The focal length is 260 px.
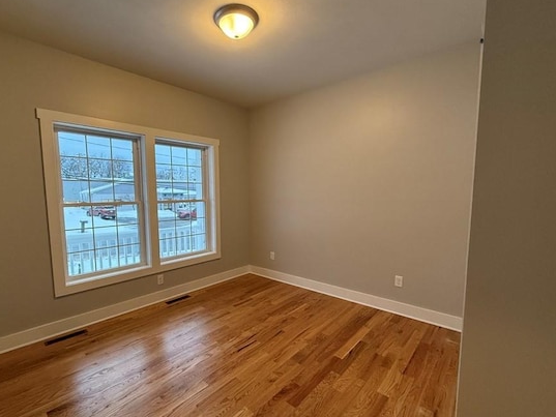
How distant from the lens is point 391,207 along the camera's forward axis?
2.96 m

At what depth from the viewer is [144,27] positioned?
2.03m

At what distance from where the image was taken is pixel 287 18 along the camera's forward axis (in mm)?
2034

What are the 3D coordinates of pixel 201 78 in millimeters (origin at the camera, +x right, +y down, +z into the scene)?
(-886, -1471, 2968)

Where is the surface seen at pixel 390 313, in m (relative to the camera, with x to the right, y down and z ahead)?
(1.22, 1.15, 2.95)

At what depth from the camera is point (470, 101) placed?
2.53 meters

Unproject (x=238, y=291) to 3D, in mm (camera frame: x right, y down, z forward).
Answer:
(-547, 1121, 3453)

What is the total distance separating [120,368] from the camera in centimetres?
184

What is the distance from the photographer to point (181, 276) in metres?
3.32

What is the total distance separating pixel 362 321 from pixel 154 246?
2472 mm

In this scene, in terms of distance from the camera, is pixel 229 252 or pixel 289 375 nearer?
pixel 289 375

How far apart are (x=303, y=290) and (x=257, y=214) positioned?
4.52ft

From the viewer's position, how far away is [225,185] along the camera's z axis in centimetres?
387

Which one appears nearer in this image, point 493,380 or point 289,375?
point 493,380

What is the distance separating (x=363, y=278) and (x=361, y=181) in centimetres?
114

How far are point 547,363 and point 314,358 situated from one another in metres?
1.38

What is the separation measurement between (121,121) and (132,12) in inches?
44.9

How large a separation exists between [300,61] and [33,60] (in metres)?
2.39

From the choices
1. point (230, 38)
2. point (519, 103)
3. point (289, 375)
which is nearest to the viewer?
point (519, 103)

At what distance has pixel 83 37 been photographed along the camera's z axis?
2.11 m

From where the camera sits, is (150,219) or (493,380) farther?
(150,219)

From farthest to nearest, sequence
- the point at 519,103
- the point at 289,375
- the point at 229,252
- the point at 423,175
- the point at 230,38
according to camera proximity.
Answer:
the point at 229,252 → the point at 423,175 → the point at 230,38 → the point at 289,375 → the point at 519,103

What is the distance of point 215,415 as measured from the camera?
1486 millimetres
